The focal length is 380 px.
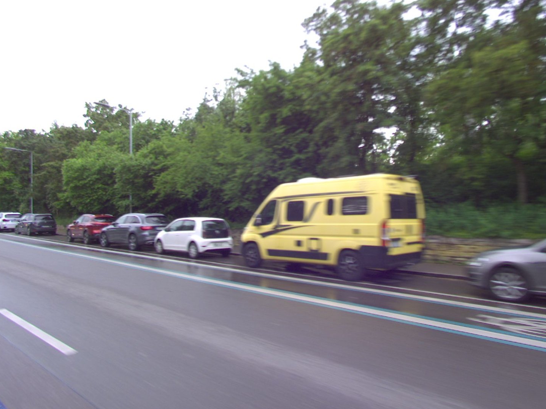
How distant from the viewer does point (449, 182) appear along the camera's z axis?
13719 millimetres

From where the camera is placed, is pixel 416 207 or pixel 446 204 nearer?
pixel 416 207

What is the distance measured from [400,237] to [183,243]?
27.6 ft

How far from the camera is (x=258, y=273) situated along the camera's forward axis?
17.0 metres

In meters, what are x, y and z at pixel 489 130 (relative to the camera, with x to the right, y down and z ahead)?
(6.85, -2.28, 11.79)

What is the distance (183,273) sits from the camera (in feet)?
46.3

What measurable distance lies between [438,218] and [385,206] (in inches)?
180

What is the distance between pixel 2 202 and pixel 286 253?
51.7 meters

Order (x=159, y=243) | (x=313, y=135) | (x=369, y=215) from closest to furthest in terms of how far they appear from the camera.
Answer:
(x=369, y=215), (x=159, y=243), (x=313, y=135)

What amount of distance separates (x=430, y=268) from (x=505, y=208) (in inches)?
136

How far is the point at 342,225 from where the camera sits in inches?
353

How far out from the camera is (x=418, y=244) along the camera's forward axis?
9.41 m

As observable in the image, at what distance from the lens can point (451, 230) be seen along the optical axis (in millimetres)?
11588

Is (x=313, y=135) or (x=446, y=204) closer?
(x=446, y=204)

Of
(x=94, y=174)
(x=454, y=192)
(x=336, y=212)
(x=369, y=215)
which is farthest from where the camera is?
(x=94, y=174)

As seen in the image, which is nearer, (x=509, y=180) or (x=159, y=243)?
(x=509, y=180)

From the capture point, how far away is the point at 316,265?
31.4ft

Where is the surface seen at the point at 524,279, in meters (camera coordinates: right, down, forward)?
(4.41, 1.27, 6.49)

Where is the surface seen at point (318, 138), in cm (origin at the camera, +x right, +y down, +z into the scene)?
(178, -253, 1485)

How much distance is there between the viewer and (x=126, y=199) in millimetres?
26710

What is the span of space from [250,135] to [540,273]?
15.1 m

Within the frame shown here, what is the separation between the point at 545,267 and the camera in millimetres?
6260

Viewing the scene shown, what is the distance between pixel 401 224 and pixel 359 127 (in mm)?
4780
